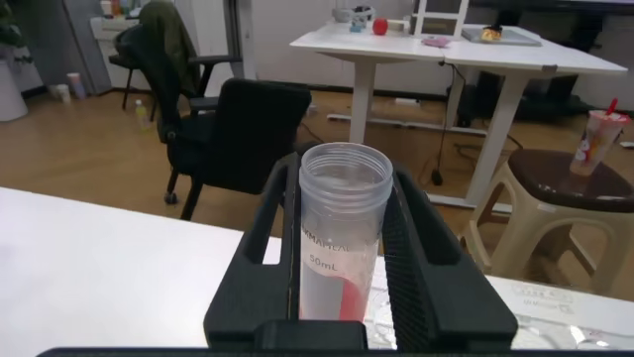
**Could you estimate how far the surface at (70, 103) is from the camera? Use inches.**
105.2 in or so.

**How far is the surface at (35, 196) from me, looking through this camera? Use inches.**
The camera is 15.8 in from the surface at (35, 196).

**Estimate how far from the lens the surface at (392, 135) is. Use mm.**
2259 mm from the camera.

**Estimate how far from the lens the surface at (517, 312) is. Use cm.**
Its depth is about 26.6 cm.

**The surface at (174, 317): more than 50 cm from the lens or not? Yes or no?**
No

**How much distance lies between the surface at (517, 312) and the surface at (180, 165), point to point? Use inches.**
About 38.6 in apart.

